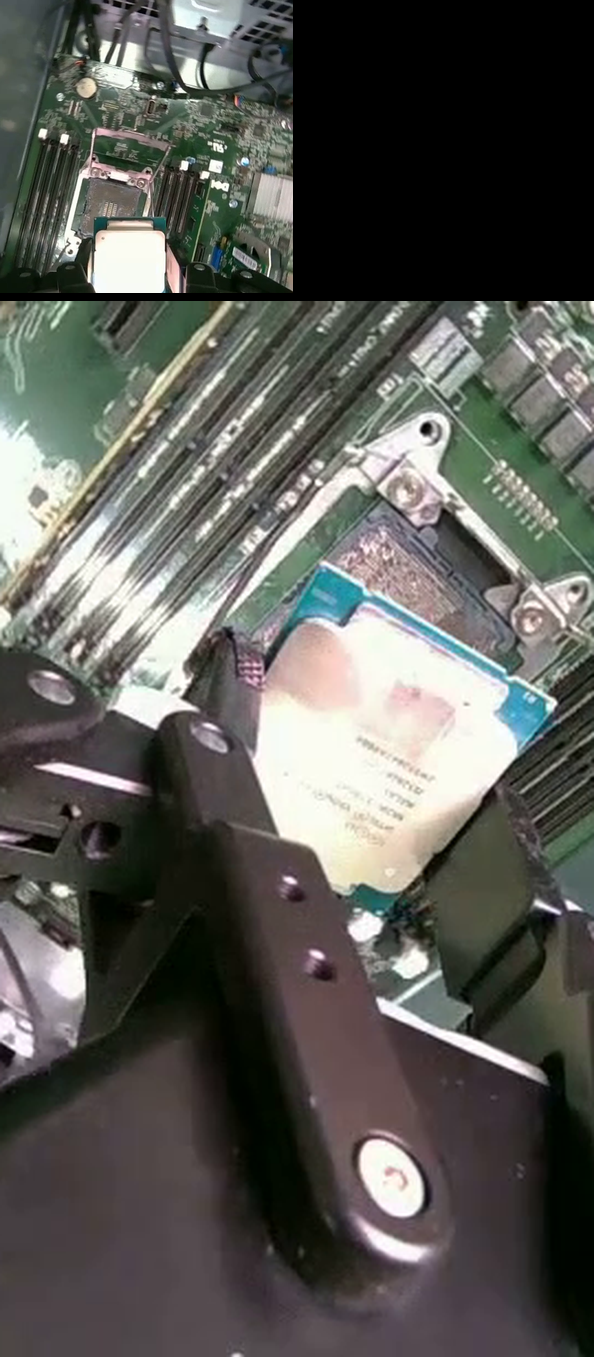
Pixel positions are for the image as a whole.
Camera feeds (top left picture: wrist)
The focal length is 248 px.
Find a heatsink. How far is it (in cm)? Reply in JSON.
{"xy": [277, 196], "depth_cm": 23.9}
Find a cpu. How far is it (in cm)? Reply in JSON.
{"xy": [129, 256], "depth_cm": 14.4}
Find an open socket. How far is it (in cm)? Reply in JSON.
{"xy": [113, 203], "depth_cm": 24.3}
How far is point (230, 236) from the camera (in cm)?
24.1
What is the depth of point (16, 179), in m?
0.233
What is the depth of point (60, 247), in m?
0.242
